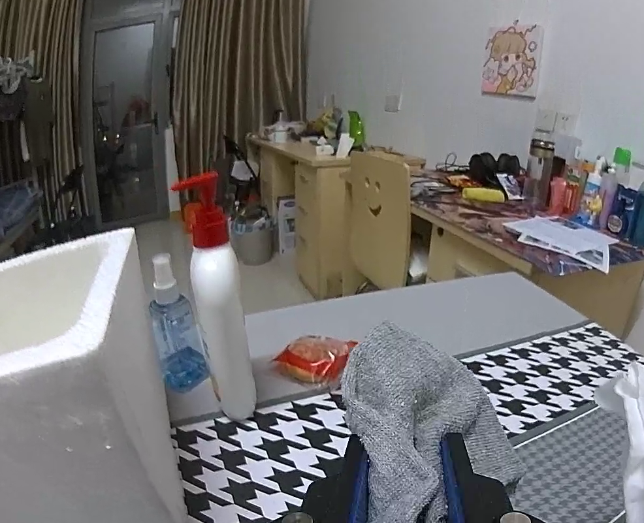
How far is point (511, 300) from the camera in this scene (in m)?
0.529

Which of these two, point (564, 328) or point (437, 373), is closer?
point (437, 373)

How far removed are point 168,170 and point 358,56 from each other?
6.655 ft

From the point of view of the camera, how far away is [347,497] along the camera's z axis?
82 millimetres

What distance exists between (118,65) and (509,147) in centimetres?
345.9

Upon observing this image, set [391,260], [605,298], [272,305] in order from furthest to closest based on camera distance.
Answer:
[272,305] > [391,260] > [605,298]

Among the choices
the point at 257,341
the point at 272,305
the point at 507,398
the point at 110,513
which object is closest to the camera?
the point at 110,513

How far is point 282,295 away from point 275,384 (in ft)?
6.073

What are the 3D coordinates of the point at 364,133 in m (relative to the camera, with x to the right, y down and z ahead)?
(0.245, -0.852, 2.565)

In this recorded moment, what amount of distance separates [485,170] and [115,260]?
4.104 feet

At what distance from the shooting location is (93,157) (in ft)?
10.801

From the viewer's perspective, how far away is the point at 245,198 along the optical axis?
3093 millimetres

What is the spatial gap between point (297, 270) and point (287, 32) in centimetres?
244.5

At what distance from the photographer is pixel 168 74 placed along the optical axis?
3.289 meters

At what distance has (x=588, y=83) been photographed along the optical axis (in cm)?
101.1

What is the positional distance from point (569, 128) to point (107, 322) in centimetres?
140.4

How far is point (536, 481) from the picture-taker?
0.241m

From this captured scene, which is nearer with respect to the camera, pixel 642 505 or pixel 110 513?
pixel 642 505

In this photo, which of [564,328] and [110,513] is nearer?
[110,513]

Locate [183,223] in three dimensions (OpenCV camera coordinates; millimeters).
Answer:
(-1270, -381, 3524)

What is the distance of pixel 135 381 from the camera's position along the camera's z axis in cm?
20.6

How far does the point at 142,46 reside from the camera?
3116 millimetres

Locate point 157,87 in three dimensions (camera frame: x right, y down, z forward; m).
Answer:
(-1.586, -1.667, 3.298)
